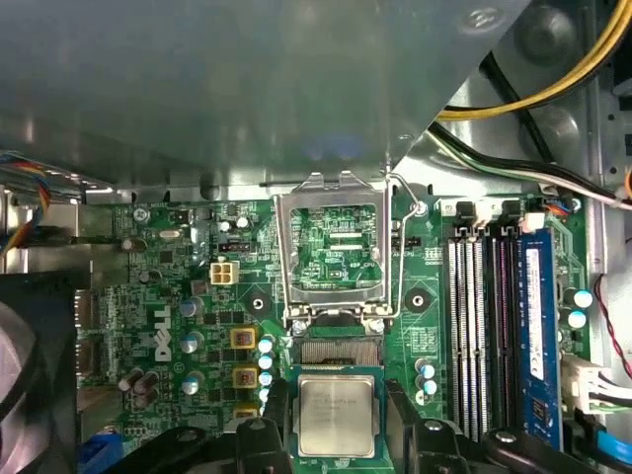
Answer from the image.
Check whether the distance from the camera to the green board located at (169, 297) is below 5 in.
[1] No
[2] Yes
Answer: 1
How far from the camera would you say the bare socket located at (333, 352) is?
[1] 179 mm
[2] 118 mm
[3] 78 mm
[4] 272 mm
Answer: 1
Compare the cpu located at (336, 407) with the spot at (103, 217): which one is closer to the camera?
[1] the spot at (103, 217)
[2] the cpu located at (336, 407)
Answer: 2
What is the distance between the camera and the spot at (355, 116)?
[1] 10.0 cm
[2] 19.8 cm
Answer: 1
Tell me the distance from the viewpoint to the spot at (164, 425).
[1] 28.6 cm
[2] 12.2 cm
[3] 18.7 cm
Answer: 3
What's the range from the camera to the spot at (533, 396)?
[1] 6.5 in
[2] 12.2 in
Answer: 1
